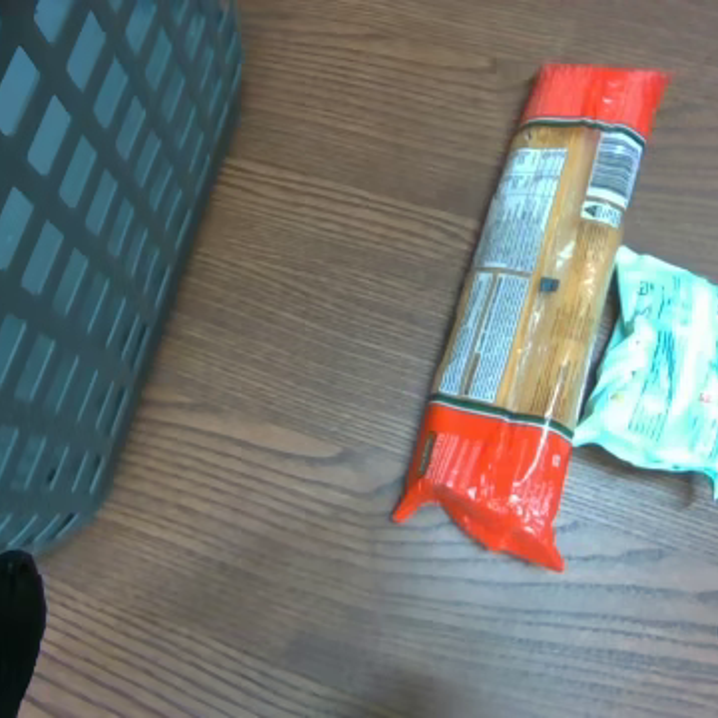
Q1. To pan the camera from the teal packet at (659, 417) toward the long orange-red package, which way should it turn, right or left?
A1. left

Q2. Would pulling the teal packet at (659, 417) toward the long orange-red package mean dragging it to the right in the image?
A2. no

